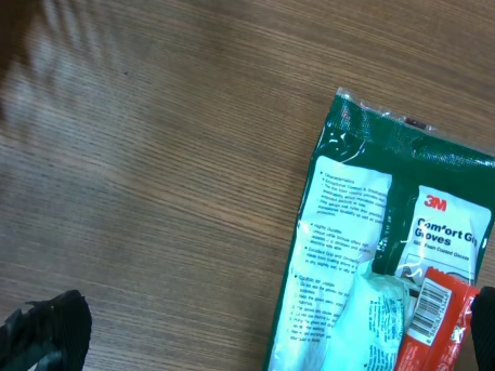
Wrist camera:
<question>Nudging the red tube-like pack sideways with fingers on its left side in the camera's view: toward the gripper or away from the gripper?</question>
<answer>away from the gripper</answer>
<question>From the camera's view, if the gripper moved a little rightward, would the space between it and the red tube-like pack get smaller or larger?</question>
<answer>smaller</answer>
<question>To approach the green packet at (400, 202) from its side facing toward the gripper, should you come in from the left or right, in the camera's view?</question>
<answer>left</answer>
